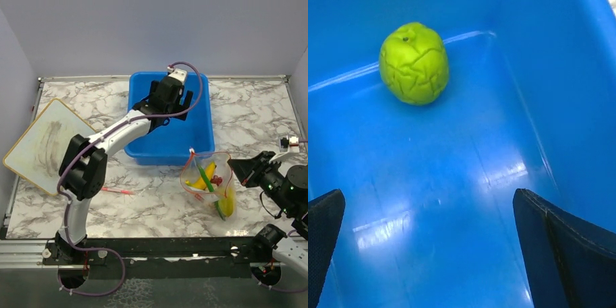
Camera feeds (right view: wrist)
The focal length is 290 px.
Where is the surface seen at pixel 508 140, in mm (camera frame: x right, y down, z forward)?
(48, -14, 304)

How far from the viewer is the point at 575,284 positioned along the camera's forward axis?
85 millimetres

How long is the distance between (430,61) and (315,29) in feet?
0.345

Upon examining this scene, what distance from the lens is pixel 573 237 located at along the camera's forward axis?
8.8 centimetres

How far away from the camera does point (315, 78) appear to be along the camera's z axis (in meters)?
0.300

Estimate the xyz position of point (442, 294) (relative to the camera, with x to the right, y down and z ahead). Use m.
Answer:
(-0.019, 0.135, 0.278)

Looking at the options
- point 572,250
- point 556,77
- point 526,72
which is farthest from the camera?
point 526,72

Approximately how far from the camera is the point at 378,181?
29.3cm

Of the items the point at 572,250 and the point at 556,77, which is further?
the point at 556,77

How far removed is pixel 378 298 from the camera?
0.275 metres

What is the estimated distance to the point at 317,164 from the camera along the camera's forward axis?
0.294 m

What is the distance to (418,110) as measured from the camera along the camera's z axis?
0.307 m

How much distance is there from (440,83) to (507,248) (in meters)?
0.170

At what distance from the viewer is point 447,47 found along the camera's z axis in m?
0.318

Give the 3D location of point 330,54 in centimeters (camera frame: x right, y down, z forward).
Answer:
(-13.0, -9.8, 28.2)

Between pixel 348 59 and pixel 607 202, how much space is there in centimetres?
27.6

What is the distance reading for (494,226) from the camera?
0.290 m

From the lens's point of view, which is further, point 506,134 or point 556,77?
point 506,134

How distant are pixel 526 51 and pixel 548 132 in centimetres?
8.0

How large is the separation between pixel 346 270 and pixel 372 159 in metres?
0.112

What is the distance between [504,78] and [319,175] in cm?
21.9

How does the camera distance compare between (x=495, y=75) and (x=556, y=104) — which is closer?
(x=556, y=104)

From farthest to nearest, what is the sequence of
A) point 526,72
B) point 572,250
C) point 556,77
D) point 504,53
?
point 504,53 > point 526,72 > point 556,77 > point 572,250
